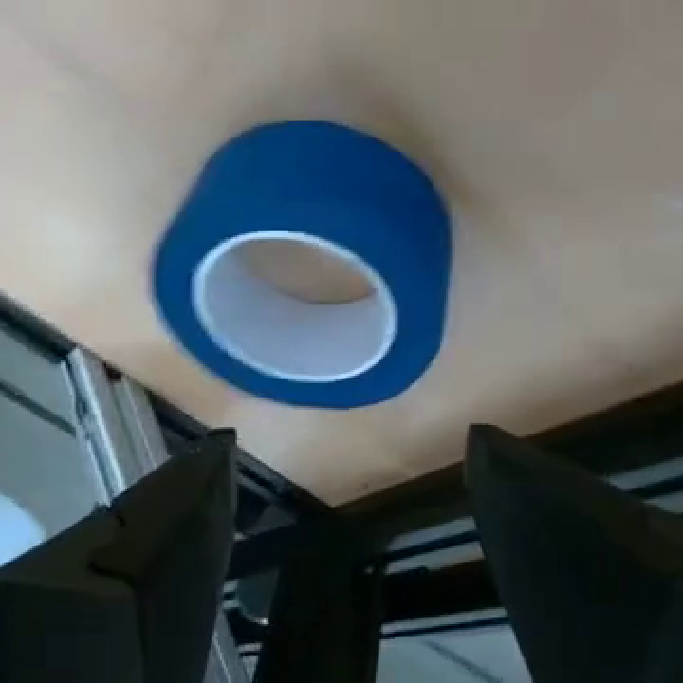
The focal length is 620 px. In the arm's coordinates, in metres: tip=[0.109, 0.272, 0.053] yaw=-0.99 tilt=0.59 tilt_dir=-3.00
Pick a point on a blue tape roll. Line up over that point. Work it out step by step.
Blue tape roll: at (304, 266)
Going straight down, the gripper lands at: (378, 333)
Error right in the picture ≈ -0.022 m
Error up in the picture ≈ -0.007 m (as if seen from straight overhead; perspective puts the point's pixel above the landing spot)
Picture right, in the arm's axes = (cos(yaw), sin(yaw)) = (cos(-0.99), sin(-0.99)) = (0.549, -0.836)
Picture up, in the arm's axes = (-sin(yaw), cos(yaw)) = (0.836, 0.549)
Move = error right · picture right + error up · picture up = -0.022 · (0.549, -0.836) + (-0.007) · (0.836, 0.549) = (-0.018, 0.015) m
Target = tip + move = (0.109, 0.272) + (-0.018, 0.015) = (0.091, 0.287) m
Distance to move = √((-0.018)² + 0.015²) = 0.023 m
Lined up to begin with (within 0.02 m)? 0.023 ≥ 0.02, so no
